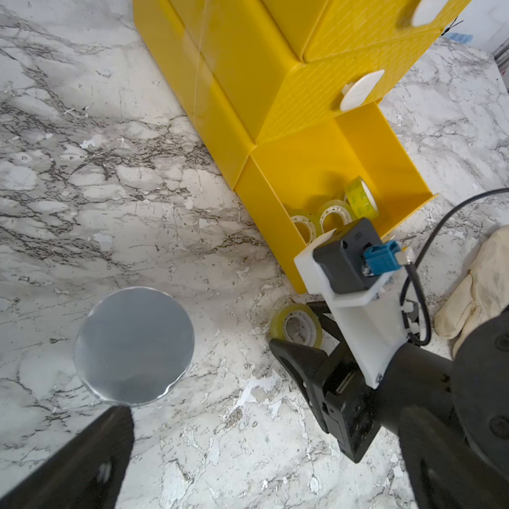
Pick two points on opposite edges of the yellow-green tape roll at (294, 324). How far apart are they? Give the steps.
Actual size ~ 4.6 cm
Opposite edges: (272, 317), (321, 328)
Size in pixels = sqrt((321 - 272)**2 + (328 - 317)**2) = 50 px
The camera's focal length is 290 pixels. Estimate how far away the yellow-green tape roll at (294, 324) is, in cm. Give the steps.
Distance = focal length * actual size / size in pixels = 290 * 4.6 / 50 = 26.7 cm
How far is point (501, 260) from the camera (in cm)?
42.7
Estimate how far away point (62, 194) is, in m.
0.24
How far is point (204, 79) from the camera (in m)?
0.24
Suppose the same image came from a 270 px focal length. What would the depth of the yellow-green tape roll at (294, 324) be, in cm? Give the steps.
Distance = focal length * actual size / size in pixels = 270 * 4.6 / 50 = 24.8 cm
